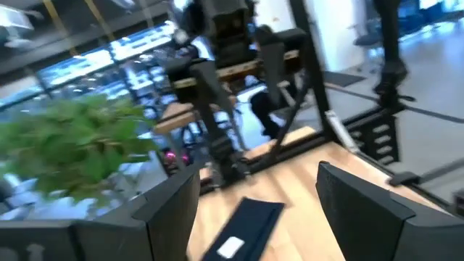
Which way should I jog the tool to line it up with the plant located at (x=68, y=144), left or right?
left
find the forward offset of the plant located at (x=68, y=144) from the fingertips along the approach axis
approx. 19.3 centimetres
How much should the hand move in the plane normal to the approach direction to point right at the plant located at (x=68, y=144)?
left 23.5 centimetres, down 6.7 centimetres
